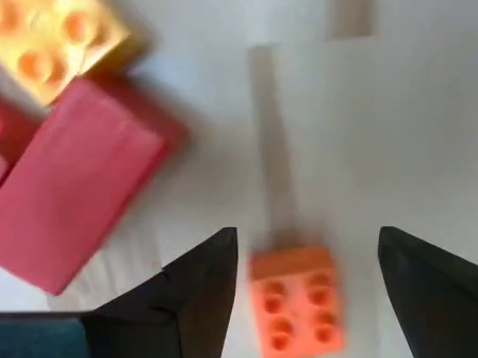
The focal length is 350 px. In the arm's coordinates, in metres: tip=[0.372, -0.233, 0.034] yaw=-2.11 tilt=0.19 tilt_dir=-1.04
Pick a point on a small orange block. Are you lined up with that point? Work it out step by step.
Small orange block: at (294, 303)
Going straight down, the gripper lands at: (295, 221)
Error right in the picture ≈ -0.003 m
Error up in the picture ≈ -0.025 m
Picture right, in the arm's axes = (cos(yaw), sin(yaw)) = (cos(-2.11), sin(-2.11)) = (-0.513, -0.858)
Picture up, in the arm's axes = (-sin(yaw), cos(yaw)) = (0.858, -0.513)
Move = error right × picture right + error up × picture up = -0.003 × (-0.513, -0.858) + (-0.025) × (0.858, -0.513) = (-0.020, 0.015) m
Target = tip + move = (0.372, -0.233) + (-0.020, 0.015) = (0.352, -0.218) m
Length of the move = √((-0.020)² + 0.015²) = 0.025 m
Lined up (within 0.02 m)? 0.025 ≥ 0.02, so no
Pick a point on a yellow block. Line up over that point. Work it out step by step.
Yellow block: at (44, 32)
Going straight down, the gripper lands at: (295, 221)
Error right in the picture ≈ -0.072 m
Error up in the picture ≈ 0.062 m
Picture right, in the arm's axes = (cos(yaw), sin(yaw)) = (cos(-2.11), sin(-2.11)) = (-0.513, -0.858)
Picture up, in the arm's axes = (-sin(yaw), cos(yaw)) = (0.858, -0.513)
Move = error right × picture right + error up × picture up = -0.072 × (-0.513, -0.858) + 0.062 × (0.858, -0.513) = (0.090, 0.030) m
Target = tip + move = (0.372, -0.233) + (0.090, 0.030) = (0.462, -0.203) m
Length of the move = √(0.090² + 0.030²) = 0.095 m
Lined up before the move (within 0.02 m)? 0.095 ≥ 0.02, so no
